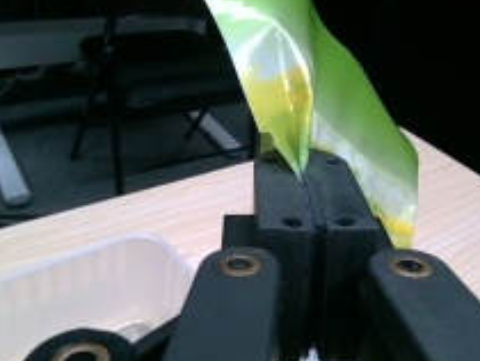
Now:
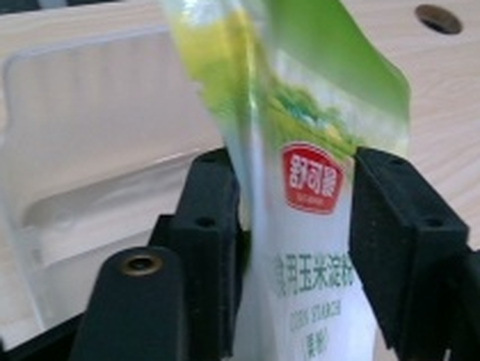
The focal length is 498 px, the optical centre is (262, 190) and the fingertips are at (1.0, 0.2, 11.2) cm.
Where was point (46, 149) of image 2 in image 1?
[14, 341]
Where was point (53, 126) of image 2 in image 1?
[19, 324]
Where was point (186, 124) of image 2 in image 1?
[119, 304]
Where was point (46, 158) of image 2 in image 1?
[14, 348]
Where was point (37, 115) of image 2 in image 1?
[8, 318]
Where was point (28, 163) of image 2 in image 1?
[0, 354]
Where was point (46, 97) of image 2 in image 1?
[14, 305]
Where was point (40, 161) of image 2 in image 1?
[9, 350]
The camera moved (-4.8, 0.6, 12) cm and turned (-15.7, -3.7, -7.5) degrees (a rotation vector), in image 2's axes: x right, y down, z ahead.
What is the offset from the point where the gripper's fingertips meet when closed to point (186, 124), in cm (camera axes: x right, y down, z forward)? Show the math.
Same point in image 1: (119, 304)
Lens distortion: small
Without the rotation = (119, 304) rotated by (15.7, 3.7, 7.5) degrees = (151, 148)
Shift in x = 151 - 186 = -35 px
Pixels from centre = 151 - 262 = -111 px
Depth = (focal length * move right - pixels from centre * move ahead) / shift = (498 * (-4.8) - (-111) * 12) / (-35) = (-2390.4 - (-1332)) / (-35) = -1058.4 / (-35) = 30.2 cm
Right of the camera = (x - centre x) * depth / focal length = (186 - 262) * 30.2 / 498 = -4.6 cm
Down from the camera = (y - centre y) * depth / focal length = (124 - 190) * 30.2 / 498 = -4.0 cm
Offset = (right, down, depth) - fingertips = (-4.6, -4.0, 30.2) - (1.0, 0.2, 11.2) = (-5.6, -4.2, 19.0) cm
Between the fingers? no
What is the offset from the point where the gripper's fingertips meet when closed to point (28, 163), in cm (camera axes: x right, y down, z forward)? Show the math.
Same point in image 1: (0, 354)
Lens distortion: small, but the point shifts too little to triangulate reliably
Estimated depth ≈ 25.4 cm
Right of the camera = (x - centre x) * depth / focal length = (28 - 262) * 25.4 / 498 = -11.9 cm
Down from the camera = (y - centre y) * depth / focal length = (163 - 190) * 25.4 / 498 = -1.4 cm
Offset = (right, down, depth) - fingertips = (-11.9, -1.4, 25.4) - (1.0, 0.2, 11.2) = (-12.9, -1.6, 14.2) cm
Between the fingers? no
